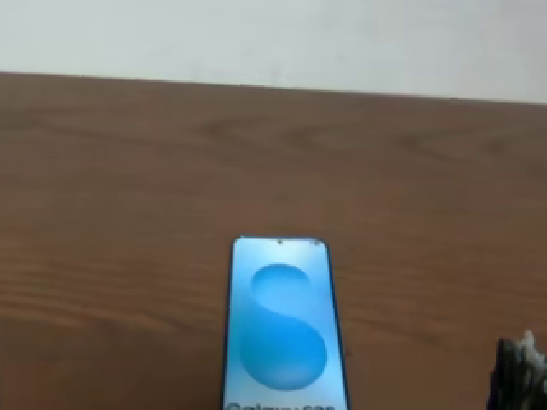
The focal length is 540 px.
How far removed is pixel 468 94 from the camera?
639 millimetres

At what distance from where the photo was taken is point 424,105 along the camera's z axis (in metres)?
0.620

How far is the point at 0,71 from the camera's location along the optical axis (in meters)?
0.606

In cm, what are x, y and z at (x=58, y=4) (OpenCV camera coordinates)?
(-23.3, -21.8, 55.6)

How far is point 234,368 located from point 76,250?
16.1 cm

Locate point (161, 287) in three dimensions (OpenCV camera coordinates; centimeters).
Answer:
(-8.1, 6.0, 38.4)

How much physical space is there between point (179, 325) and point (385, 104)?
0.375 meters

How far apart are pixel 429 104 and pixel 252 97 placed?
0.206m

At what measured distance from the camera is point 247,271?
0.392 m

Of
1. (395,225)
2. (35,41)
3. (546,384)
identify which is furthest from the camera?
(35,41)

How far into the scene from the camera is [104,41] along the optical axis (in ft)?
1.918

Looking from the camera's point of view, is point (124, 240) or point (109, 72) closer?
point (124, 240)

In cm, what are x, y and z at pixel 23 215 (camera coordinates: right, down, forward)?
(-20.6, 0.9, 42.8)

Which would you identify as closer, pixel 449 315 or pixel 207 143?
pixel 449 315

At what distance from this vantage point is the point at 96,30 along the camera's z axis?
1.889 ft

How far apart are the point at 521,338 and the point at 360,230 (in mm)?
140

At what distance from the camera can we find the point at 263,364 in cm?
33.6

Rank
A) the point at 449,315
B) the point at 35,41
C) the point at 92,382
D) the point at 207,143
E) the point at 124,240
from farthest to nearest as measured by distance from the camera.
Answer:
the point at 35,41
the point at 207,143
the point at 124,240
the point at 449,315
the point at 92,382

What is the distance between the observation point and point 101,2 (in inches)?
21.92

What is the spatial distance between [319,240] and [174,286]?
123 mm

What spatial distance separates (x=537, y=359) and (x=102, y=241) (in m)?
0.368

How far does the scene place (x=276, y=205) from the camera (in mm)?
464

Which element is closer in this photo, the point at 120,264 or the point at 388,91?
the point at 120,264
